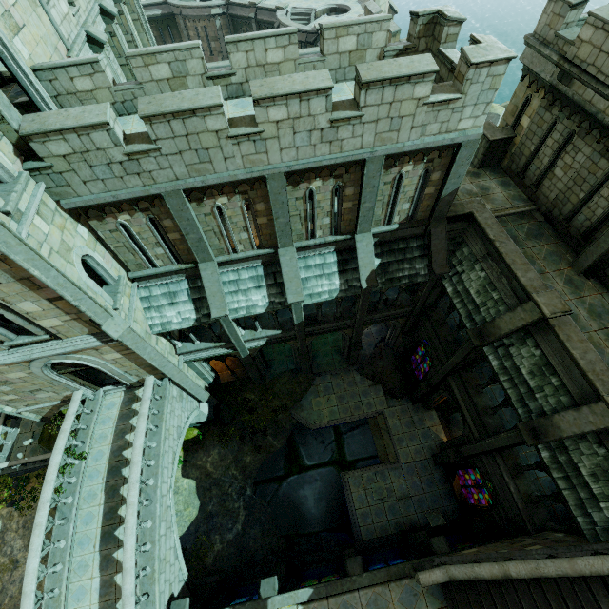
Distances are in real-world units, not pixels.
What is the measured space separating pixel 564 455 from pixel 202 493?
17323mm

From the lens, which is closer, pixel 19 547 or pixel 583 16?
pixel 583 16

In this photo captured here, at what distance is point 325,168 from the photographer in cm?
980

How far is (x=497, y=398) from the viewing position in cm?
1419

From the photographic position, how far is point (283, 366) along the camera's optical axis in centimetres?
2108

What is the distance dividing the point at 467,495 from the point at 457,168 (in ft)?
54.0

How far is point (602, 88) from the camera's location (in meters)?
9.90

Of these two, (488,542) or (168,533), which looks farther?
(168,533)

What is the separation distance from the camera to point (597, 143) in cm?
1063

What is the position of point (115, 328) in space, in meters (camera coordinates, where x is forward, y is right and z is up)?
(10.26, -6.36, -0.82)

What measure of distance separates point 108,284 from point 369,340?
1623 centimetres

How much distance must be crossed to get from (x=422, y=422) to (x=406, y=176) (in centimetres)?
1485

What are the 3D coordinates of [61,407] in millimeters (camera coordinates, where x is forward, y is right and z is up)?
(15125, -12076, -5128)

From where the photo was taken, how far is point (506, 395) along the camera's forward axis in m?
11.3

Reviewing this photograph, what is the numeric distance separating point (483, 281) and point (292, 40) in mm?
10996

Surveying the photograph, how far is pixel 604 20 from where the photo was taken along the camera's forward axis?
9.57 m

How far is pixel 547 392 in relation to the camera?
10250 millimetres

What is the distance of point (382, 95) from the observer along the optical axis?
26.6 ft

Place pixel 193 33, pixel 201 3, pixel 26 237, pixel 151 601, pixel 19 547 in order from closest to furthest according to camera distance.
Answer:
pixel 26 237 < pixel 151 601 < pixel 19 547 < pixel 201 3 < pixel 193 33

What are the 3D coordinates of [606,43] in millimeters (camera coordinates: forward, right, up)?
(9672, 9596, 8297)

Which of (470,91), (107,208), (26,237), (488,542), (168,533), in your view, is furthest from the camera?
(168,533)

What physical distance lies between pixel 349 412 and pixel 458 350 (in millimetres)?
8770

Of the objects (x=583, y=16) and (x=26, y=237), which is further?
(x=583, y=16)
